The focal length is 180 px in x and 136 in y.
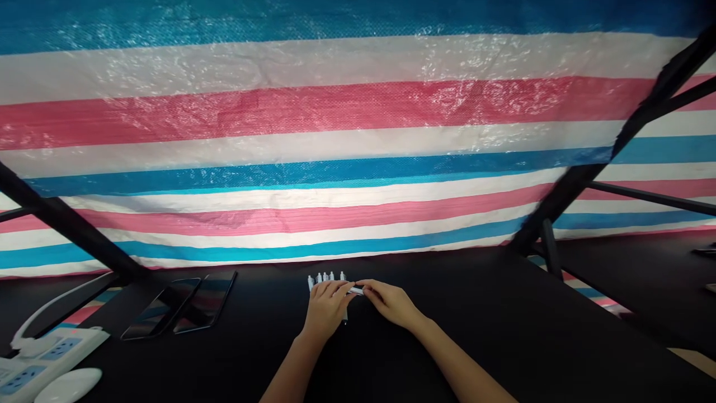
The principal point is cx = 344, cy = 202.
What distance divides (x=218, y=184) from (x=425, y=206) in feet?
1.366

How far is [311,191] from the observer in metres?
0.341

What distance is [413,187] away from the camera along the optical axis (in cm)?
34.5

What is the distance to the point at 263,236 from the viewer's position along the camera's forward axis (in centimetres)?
39.5

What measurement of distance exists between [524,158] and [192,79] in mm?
532

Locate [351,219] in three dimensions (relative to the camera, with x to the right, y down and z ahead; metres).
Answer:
(0.016, 0.049, 0.381)

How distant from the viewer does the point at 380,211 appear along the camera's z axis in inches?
14.86

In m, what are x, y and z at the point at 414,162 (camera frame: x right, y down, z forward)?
(0.123, -0.090, 0.306)

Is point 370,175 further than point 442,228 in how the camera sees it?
No

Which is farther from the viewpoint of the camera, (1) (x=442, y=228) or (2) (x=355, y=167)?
(1) (x=442, y=228)

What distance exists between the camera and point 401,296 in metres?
0.335

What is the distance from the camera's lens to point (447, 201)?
1.285 feet

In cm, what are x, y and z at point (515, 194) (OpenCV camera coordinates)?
(42.0, -2.5, 43.0)

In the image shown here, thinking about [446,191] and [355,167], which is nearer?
[355,167]

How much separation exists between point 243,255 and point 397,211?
1.352 feet

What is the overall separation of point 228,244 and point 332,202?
280 millimetres

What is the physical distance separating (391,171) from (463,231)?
0.331 metres

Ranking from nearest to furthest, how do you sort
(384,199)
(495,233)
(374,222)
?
(384,199) < (374,222) < (495,233)

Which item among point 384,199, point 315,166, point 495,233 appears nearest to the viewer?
point 315,166

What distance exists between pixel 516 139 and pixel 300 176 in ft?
1.219

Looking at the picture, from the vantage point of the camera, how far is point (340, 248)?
1.480 feet

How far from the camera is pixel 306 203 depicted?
360 mm

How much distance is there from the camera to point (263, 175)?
0.303 meters
